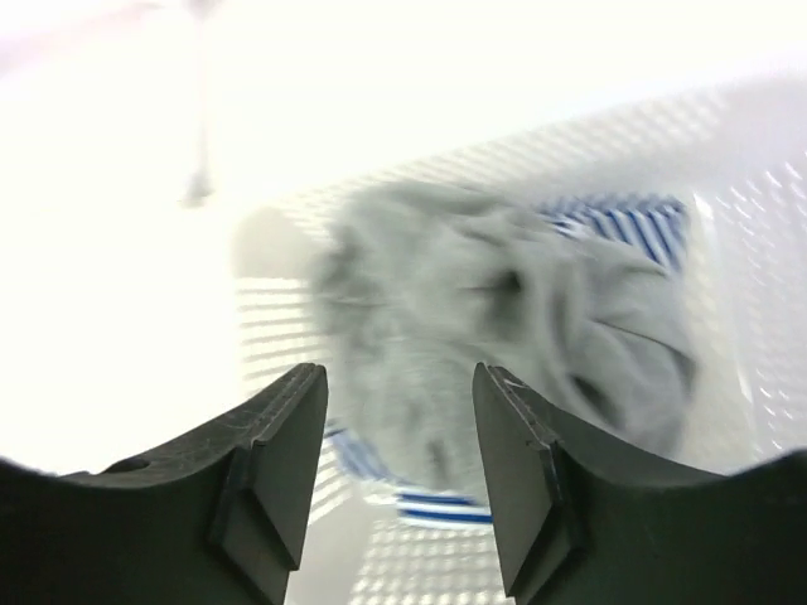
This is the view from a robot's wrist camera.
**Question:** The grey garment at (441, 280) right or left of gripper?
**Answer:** Right.

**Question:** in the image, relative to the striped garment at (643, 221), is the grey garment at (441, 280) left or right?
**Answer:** Left.

